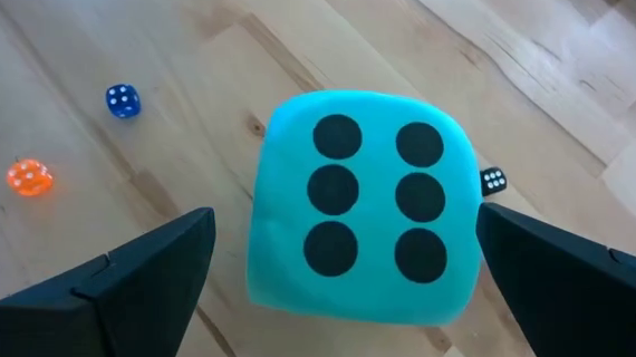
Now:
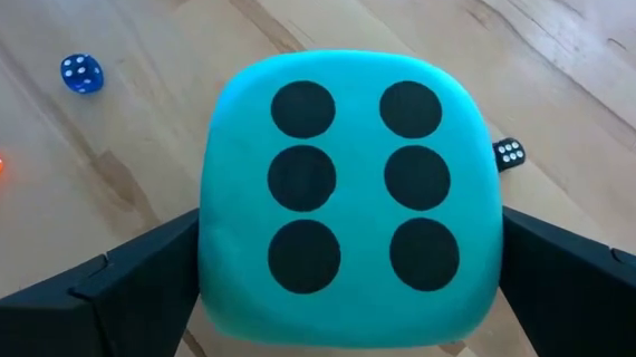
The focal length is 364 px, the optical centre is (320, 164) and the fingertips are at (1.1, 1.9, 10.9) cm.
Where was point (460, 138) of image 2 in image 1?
[455, 170]
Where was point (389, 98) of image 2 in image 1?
[404, 134]
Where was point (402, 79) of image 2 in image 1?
[414, 120]
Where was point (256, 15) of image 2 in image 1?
[276, 51]
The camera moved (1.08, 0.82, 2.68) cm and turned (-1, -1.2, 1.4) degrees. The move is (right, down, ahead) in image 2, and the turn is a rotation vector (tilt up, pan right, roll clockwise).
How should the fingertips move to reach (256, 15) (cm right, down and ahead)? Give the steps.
Match in image 1: (276, 51)
Lens distortion: small
Corrected for the turn = (276, 51) rotated by (1, 1.2, -1.4) degrees = (281, 45)
Disparity in y = 45 − 15 = 30 px
Pixels from centre = 45 − 164 = -119 px
Depth = (focal length × move down − pixels from centre × move ahead) ÷ disparity = (364 × 0.82 − (-119) × 2.68) ÷ 30 = (298.48 − (-318.92)) ÷ 30 = 617.4 ÷ 30 = 20.6 cm
Right of the camera = (x − centre x) × depth ÷ focal length = (256 − 320) × 20.6 ÷ 364 = -3.6 cm
Down from the camera = (y − centre y) × depth ÷ focal length = (15 − 164) × 20.6 ÷ 364 = -8.4 cm
Offset = (right, down, depth) − fingertips = (-3.6, -8.4, 20.6) − (1.1, 1.9, 10.9) = (-4.7, -10.3, 9.7) cm
Between the fingers? no
